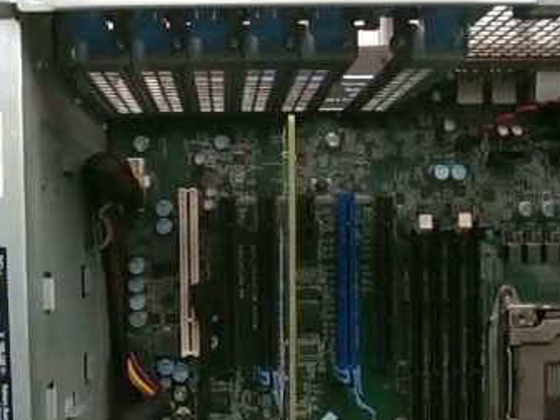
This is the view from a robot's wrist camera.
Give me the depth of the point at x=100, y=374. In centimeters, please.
30.8 cm
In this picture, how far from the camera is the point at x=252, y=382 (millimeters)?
344 mm
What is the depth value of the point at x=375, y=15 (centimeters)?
24.3 cm
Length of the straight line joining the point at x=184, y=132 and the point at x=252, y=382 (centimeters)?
13.7 cm
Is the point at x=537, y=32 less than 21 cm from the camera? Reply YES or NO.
NO
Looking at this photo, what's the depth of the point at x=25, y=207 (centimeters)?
19.8 cm
